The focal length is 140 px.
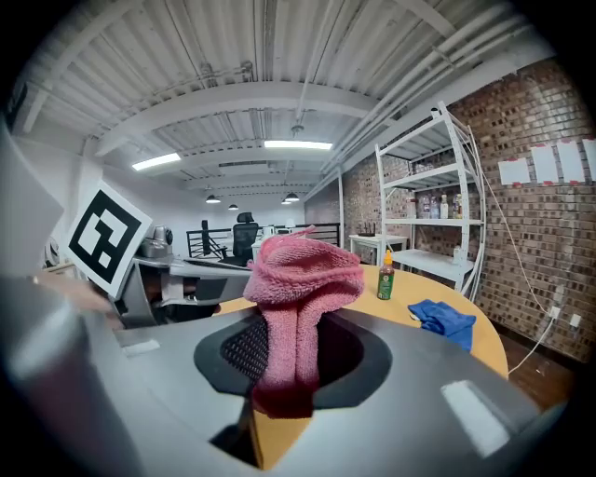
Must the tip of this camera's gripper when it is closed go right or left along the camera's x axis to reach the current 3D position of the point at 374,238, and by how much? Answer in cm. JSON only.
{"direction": "right", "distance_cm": 115.8}

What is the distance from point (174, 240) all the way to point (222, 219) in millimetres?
2022

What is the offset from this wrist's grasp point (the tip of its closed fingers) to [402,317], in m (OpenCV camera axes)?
(0.323, 0.190, 0.218)

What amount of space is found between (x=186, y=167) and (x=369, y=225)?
474.6 centimetres

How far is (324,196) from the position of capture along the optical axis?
16.977 ft

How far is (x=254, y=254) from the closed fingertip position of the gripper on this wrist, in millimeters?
1871

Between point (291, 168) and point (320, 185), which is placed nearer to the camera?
point (291, 168)

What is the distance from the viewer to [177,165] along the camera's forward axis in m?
2.907

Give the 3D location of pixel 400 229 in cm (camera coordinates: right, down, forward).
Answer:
(165.9, -9.4, 193.6)

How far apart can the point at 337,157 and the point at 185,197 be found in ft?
17.976

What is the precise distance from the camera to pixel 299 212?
5.748 metres

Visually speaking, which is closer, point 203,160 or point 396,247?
point 396,247

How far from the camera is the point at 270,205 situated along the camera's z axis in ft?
18.224

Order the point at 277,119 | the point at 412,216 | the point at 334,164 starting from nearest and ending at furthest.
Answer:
1. the point at 412,216
2. the point at 277,119
3. the point at 334,164

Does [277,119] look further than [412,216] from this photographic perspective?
Yes

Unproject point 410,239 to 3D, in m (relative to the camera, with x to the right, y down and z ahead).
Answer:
(1.697, 0.065, 1.766)

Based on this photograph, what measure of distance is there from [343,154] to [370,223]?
5.511ft

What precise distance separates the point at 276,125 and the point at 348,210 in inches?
103.23

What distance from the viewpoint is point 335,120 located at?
87.63 inches

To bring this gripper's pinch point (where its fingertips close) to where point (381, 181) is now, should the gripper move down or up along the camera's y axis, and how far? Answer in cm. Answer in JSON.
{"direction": "up", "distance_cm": 71.7}

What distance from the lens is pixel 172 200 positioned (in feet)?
12.921

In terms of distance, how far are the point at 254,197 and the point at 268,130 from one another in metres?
3.179

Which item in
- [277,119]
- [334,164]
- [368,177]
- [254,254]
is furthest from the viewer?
[334,164]

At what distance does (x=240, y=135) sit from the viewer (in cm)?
259.8

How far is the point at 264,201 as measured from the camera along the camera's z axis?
5.513m

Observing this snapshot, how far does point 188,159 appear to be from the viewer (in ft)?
9.607

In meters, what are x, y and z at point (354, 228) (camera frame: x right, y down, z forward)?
(1.443, -0.171, 3.358)
